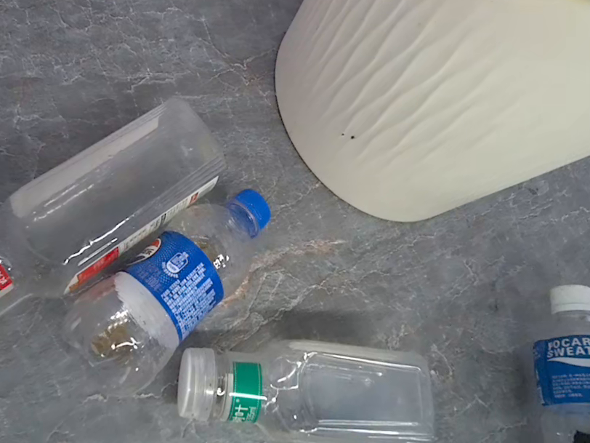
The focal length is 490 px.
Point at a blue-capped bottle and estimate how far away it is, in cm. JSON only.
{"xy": [127, 324], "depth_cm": 27.2}
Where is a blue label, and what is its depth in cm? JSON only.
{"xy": [583, 364], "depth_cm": 37.5}
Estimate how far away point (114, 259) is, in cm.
29.9
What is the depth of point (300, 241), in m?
0.40
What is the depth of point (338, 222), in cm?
41.8
